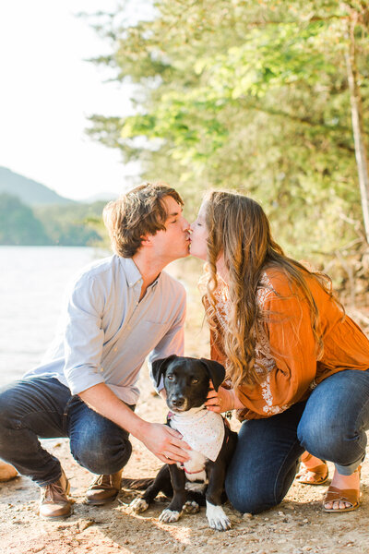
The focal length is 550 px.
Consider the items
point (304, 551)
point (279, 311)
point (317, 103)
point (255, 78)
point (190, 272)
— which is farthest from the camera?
point (190, 272)

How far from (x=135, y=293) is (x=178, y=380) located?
76 cm

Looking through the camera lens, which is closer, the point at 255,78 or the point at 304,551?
the point at 304,551

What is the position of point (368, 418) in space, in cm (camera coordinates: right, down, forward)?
(105, 81, 311)

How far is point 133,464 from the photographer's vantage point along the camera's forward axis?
4414 mm

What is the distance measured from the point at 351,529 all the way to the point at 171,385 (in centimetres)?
121

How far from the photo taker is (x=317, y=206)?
10984 mm

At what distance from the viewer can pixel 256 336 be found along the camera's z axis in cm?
327

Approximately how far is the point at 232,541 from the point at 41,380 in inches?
63.7

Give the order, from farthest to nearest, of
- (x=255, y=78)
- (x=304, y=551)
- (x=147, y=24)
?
(x=147, y=24), (x=255, y=78), (x=304, y=551)

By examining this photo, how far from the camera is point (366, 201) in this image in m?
7.60

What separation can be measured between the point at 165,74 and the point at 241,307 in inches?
652

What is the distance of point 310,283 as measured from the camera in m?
3.26

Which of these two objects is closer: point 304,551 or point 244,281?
point 304,551

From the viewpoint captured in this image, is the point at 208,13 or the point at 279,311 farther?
the point at 208,13

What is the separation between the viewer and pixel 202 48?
1325 cm

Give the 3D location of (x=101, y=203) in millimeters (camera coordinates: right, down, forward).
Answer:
(-1795, -1594, 11867)

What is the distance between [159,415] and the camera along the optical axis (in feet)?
18.9

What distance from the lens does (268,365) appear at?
3322 millimetres

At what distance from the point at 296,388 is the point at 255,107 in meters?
8.67

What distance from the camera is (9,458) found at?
340 cm

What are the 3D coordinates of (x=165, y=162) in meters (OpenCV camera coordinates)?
(-0.63, -3.85, 18.30)

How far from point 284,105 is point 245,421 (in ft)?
28.1
